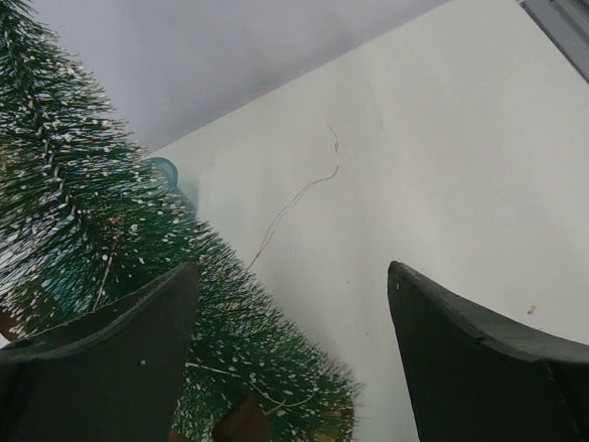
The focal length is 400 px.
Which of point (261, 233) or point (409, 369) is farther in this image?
point (261, 233)

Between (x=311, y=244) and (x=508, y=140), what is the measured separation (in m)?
0.253

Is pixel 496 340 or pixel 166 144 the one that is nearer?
pixel 496 340

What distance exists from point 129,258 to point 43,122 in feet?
0.208

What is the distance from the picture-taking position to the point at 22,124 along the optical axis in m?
0.145

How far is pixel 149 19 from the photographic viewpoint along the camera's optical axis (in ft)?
1.992

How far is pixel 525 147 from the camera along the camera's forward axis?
421 mm

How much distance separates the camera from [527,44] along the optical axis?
488 millimetres

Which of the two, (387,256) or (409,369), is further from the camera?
(387,256)

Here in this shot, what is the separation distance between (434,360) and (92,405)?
0.079 meters

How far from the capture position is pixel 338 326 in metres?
0.421

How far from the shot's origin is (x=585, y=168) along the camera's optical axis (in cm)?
38.0

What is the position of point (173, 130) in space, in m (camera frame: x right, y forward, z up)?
(-0.240, 0.782, 0.179)

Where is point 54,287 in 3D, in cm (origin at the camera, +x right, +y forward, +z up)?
(-9.9, 16.0, -2.7)

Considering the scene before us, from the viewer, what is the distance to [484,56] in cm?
51.0

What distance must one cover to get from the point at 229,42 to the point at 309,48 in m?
0.134

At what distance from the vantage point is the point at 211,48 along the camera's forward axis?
65.4 cm

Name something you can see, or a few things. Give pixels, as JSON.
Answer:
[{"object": "thin wire", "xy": [297, 198]}]
